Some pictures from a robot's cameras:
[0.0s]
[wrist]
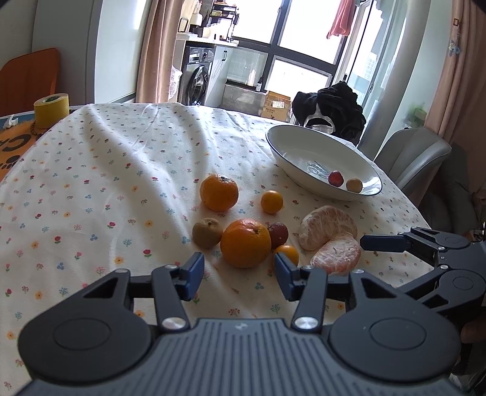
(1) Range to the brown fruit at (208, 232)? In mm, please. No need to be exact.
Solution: 184 mm.
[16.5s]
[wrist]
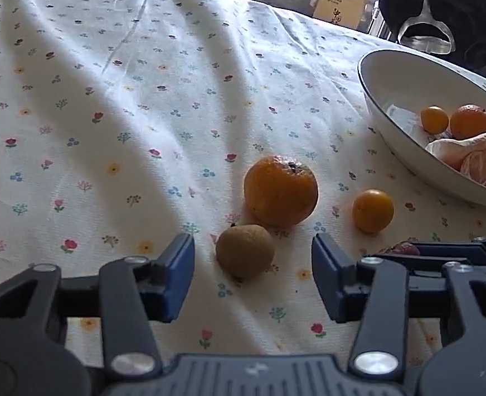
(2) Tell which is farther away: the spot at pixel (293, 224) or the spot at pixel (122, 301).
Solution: The spot at pixel (293, 224).
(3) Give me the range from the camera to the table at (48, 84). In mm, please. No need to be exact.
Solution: 247 mm.
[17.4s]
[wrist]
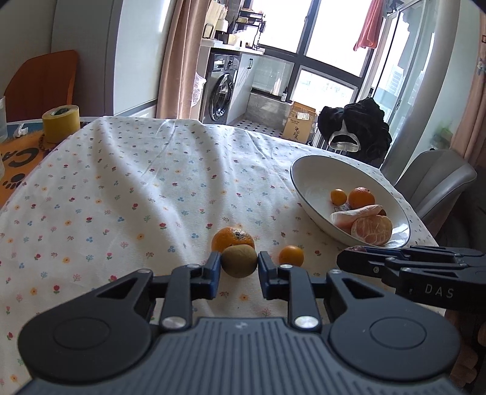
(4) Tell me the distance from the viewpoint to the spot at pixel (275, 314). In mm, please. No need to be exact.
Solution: 177 mm.
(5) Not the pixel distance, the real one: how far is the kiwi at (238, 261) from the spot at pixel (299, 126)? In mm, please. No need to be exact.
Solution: 2444 mm.
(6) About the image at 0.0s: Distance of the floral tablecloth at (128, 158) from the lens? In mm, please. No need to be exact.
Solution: 246 mm.
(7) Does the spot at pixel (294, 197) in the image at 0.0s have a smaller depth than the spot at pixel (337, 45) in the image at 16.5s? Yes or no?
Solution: Yes.
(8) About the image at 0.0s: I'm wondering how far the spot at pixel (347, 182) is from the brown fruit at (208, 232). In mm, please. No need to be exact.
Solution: 252 mm.
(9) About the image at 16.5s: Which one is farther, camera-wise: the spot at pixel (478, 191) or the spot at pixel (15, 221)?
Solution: The spot at pixel (478, 191).
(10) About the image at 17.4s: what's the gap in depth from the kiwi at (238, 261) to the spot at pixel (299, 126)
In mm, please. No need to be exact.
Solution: 2189 mm.
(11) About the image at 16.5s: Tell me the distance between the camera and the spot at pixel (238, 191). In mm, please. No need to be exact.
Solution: 237 mm.
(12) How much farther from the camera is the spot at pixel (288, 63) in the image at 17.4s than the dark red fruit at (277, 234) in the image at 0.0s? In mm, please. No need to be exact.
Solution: 2109 mm.
